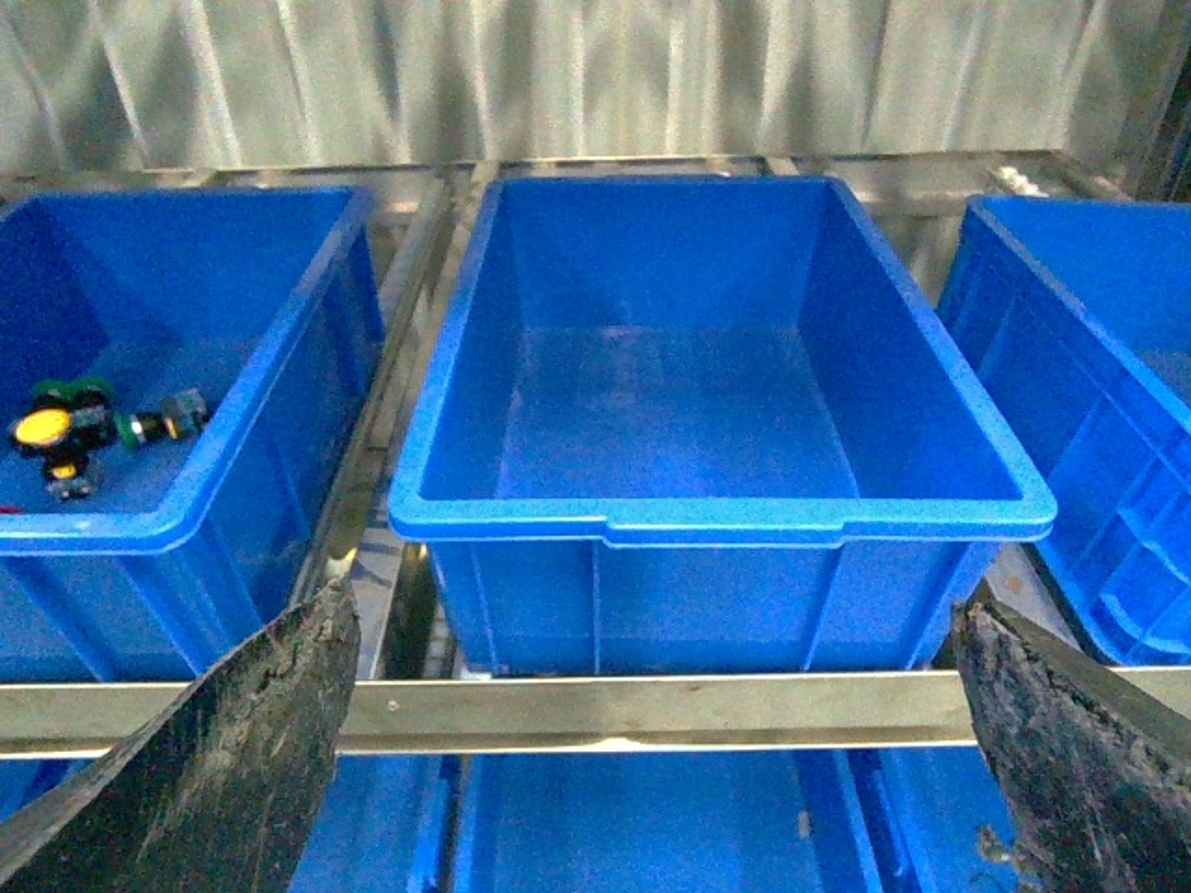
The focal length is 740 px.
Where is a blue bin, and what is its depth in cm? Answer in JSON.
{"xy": [704, 445], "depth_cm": 67.0}
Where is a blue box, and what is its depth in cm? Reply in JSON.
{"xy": [1065, 307], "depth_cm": 54.8}
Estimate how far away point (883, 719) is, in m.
0.436
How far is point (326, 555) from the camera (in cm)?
54.2
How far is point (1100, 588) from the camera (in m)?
0.483
